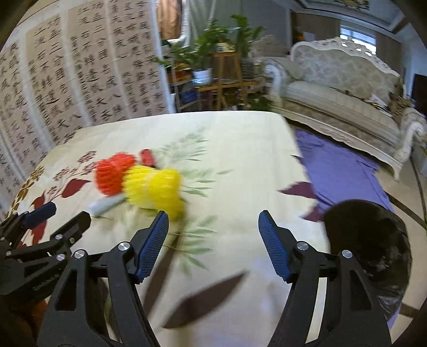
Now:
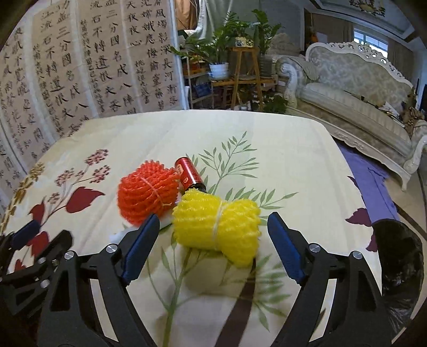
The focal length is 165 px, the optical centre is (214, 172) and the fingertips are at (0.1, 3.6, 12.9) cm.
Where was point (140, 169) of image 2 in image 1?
[112, 157]
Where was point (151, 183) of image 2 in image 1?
[116, 165]
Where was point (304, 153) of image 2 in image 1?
[253, 140]
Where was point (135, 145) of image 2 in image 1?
[117, 146]
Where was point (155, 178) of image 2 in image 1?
[119, 161]
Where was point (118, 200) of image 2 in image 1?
[94, 178]
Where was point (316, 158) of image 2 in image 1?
[263, 142]
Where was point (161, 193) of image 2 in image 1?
[122, 171]
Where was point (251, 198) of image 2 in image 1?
[192, 176]
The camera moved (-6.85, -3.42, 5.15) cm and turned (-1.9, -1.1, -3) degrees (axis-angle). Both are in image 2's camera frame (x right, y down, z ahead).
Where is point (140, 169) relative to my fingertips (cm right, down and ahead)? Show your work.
In image 1: (112, 157)
Lens distortion: too large to triangulate
Depth ≈ 16.3 cm
Right of the camera ≈ -7.9 cm
Down from the camera ≈ -0.4 cm
From the fingertips = (right, down, depth) - fingertips = (-7.9, -0.4, 16.3) - (0.1, 3.6, 12.9) = (-8.0, -4.0, 3.4) cm
Between the fingers? no
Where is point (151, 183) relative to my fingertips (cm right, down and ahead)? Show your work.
In image 1: (116, 165)
Lens distortion: too large to triangulate
Depth ≈ 14.3 cm
Right of the camera ≈ -5.8 cm
Down from the camera ≈ 1.0 cm
From the fingertips = (right, down, depth) - fingertips = (-5.8, 1.0, 14.3) - (0.1, 3.6, 12.9) = (-5.9, -2.6, 1.4) cm
Between the fingers? no
